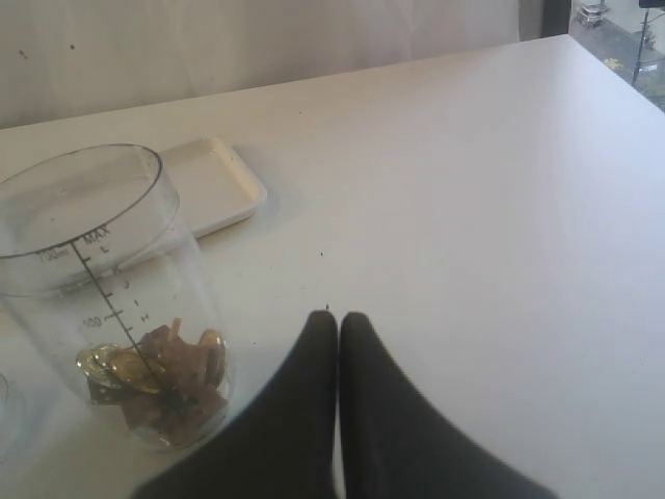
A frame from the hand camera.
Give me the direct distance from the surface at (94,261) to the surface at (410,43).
602mm
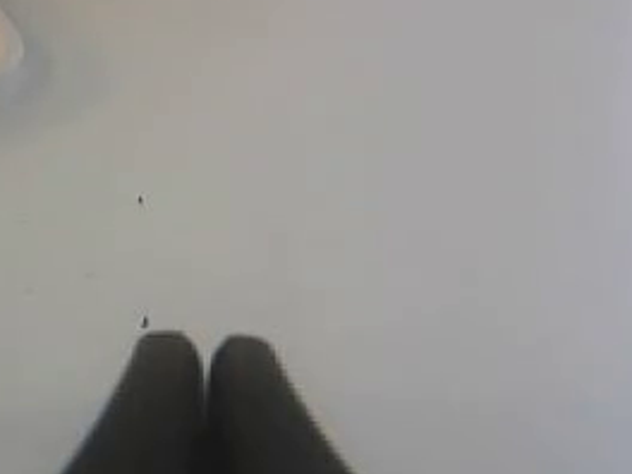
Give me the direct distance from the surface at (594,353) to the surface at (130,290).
140mm
